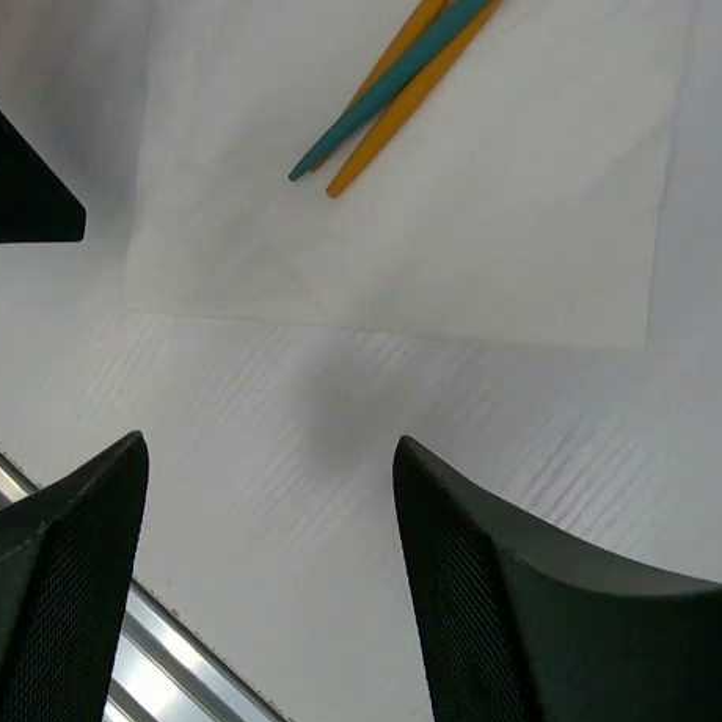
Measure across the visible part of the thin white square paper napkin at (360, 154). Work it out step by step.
Real size ≈ 20.1 cm
Edge pixels: (142, 141), (664, 174)
Size in the image = sqrt((664 - 142)^2 + (174 - 141)^2) = 523 px
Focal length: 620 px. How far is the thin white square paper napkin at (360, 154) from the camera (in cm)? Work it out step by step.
Distance from the camera = focal length * real size / size in the image = 620 * 20.1 / 523 = 23.8 cm
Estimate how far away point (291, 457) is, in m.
0.25
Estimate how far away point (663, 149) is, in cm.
21.1
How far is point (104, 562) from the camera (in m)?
0.11
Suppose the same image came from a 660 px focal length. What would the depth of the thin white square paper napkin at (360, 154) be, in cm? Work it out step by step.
Distance from the camera = focal length * real size / size in the image = 660 * 20.1 / 523 = 25.4 cm
